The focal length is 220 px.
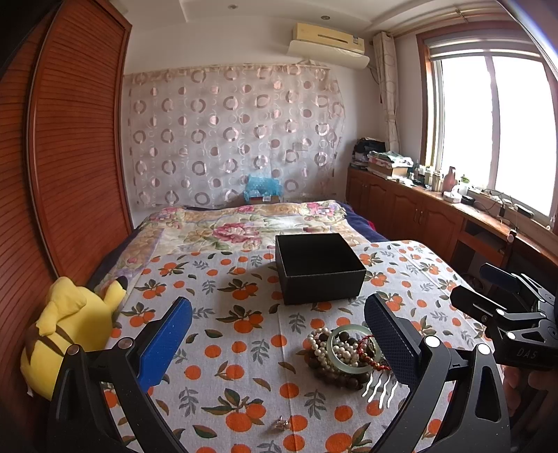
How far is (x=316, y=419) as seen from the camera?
16.2 cm

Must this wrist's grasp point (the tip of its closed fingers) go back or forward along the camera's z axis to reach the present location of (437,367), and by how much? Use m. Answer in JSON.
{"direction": "back", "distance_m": 0.084}

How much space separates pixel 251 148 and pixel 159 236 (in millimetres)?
1366

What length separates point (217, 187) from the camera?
208.5cm

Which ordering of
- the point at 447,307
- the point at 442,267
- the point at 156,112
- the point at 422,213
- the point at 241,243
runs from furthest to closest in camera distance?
the point at 156,112
the point at 422,213
the point at 241,243
the point at 442,267
the point at 447,307

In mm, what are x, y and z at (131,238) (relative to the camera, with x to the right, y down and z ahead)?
(-846, 6, 1026)

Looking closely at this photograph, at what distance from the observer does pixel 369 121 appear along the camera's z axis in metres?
2.08

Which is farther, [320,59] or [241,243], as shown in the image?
[320,59]

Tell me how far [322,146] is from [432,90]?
4.582 ft

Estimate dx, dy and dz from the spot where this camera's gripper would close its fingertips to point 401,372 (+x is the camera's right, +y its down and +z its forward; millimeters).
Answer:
(50, 20, -67)

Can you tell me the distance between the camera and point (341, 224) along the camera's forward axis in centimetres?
135.3

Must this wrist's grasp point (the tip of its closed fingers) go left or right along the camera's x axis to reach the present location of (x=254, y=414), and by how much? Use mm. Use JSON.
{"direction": "left", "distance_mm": 25}

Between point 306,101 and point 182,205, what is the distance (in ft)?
5.52

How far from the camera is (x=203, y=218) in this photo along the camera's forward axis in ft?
4.54

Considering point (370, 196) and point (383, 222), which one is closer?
point (383, 222)

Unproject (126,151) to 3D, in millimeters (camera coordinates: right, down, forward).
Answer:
(-1569, -882, 1664)

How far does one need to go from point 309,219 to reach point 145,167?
67.57 inches

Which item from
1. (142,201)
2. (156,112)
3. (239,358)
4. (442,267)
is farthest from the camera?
(142,201)

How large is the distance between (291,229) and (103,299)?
1.02 metres

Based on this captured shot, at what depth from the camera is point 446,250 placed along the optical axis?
113.4 cm

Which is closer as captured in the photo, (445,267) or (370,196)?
(445,267)

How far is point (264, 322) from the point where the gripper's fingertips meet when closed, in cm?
18.3

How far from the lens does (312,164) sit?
217.5 centimetres

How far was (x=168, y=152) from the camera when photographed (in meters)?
1.81

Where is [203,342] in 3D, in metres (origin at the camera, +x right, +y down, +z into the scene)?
(-0.101, 0.141, 0.250)

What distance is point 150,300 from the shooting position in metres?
0.31

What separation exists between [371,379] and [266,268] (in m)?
0.27
